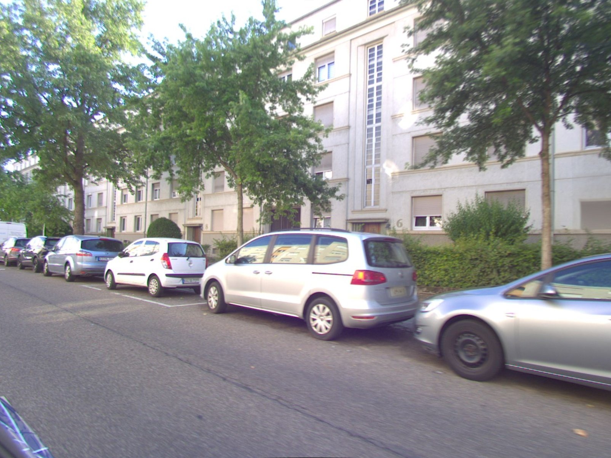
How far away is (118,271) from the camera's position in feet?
35.9

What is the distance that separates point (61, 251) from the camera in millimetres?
13940

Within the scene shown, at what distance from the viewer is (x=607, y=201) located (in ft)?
46.1

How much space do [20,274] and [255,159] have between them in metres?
11.0

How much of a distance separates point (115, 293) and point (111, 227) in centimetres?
3767

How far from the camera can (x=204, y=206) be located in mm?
31584

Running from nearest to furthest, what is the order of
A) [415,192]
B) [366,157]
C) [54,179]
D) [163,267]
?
[163,267] < [415,192] < [366,157] < [54,179]

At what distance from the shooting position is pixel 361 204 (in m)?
21.5

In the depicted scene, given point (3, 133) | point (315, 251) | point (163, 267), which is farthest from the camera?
point (3, 133)

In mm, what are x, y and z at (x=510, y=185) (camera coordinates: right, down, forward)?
(8764, -1823, 16121)

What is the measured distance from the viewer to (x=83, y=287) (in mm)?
11885

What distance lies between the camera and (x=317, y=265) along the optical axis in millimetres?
5948

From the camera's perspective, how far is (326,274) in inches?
229

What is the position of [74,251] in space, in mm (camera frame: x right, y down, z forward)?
(-7840, 753, 13078)

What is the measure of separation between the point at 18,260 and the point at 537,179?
2393 centimetres

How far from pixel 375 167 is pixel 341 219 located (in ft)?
11.3

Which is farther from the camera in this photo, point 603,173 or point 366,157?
point 366,157

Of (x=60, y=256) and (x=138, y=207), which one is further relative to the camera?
(x=138, y=207)

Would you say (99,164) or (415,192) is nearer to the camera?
(415,192)

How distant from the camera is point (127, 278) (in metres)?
10.6

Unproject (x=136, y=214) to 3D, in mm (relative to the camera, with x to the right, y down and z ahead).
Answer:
(-17637, -1460, 40010)

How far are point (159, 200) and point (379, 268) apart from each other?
114ft

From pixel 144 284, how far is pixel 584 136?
16.4 metres
